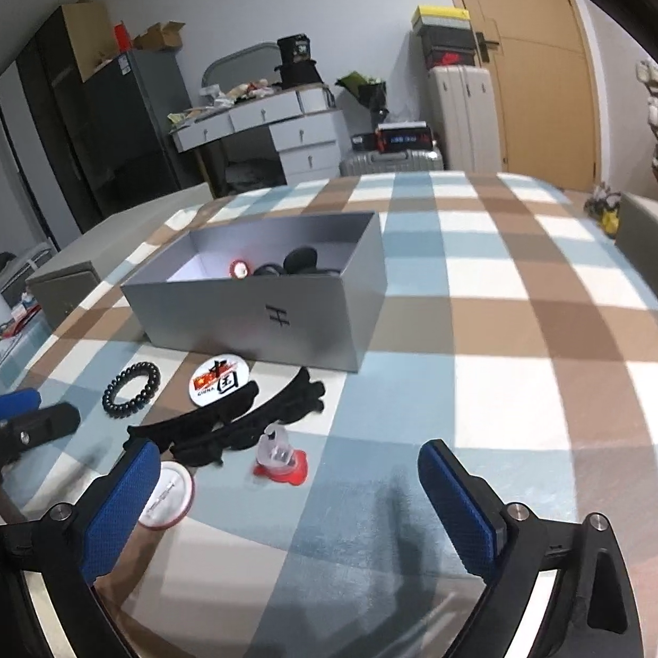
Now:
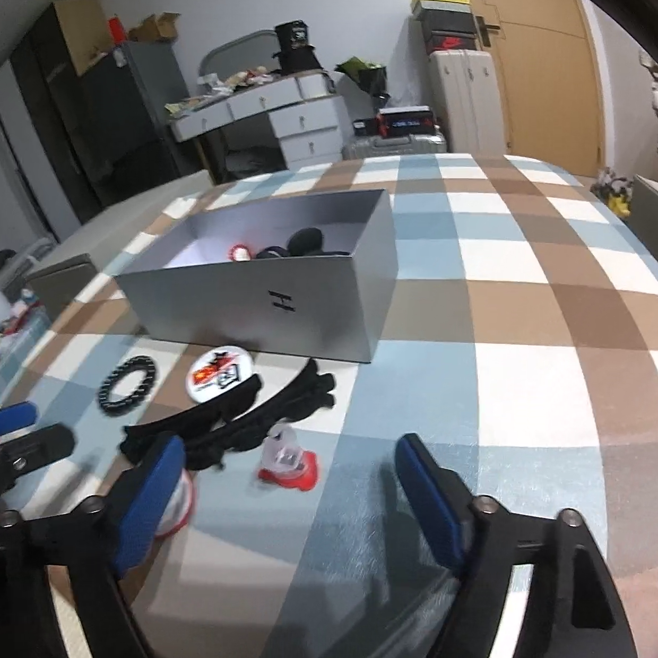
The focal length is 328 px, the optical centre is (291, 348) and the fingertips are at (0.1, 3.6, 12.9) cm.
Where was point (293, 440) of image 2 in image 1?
[285, 440]
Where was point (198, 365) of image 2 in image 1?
[198, 372]
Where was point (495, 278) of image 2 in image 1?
[478, 294]
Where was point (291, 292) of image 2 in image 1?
[286, 307]
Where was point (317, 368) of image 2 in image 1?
[309, 376]
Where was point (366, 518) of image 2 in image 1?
[351, 511]
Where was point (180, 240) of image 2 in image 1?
[182, 254]
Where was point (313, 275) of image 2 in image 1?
[306, 292]
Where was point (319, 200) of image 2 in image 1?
[313, 221]
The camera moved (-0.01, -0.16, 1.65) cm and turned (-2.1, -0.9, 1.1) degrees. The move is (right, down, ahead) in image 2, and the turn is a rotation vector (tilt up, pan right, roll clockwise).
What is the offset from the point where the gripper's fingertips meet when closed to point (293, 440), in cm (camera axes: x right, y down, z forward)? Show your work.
Same point in image 1: (285, 440)
Lens distortion: small
Without the rotation = (285, 440) rotated by (2.1, 0.9, -1.1) degrees = (292, 427)
Disparity in y = 427 - 440 = -13 px
Pixels from centre = 427 - 348 = 79 px
Depth = (focal length · move down - pixels from centre · move ahead) / disparity = (328 · (-0.16) - 79 · 1.65) / (-13) = (-52.48 - 130.35) / (-13) = -182.83 / (-13) = 14.1 cm
Right of the camera = (x - centre x) · depth / focal length = (293 - 291) · 14.1 / 328 = 0.1 cm
Down from the camera = (y - centre y) · depth / focal length = (440 - 348) · 14.1 / 328 = 4.0 cm
From the fingertips = (right, down, depth) - fingertips = (0.1, 4.0, 14.1) - (0.1, 3.6, 12.9) = (0.0, 0.4, 1.2) cm
Would closing now pinch that exact spot? maybe
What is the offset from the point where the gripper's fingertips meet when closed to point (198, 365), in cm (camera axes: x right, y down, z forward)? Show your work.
Same point in image 1: (198, 372)
Lens distortion: small
Without the rotation = (198, 372) rotated by (2.1, 0.9, -1.1) degrees = (204, 362)
Disparity in x = 204 - 198 = 6 px, too small to triangulate
Depth by eye ≈ 20.0 cm
Right of the camera ≈ -5.9 cm
Down from the camera ≈ 1.1 cm
From the fingertips = (right, down, depth) - fingertips = (-5.9, 1.1, 20.0) - (0.1, 3.6, 12.9) = (-6.0, -2.5, 7.1) cm
Would closing now pinch that exact spot? no
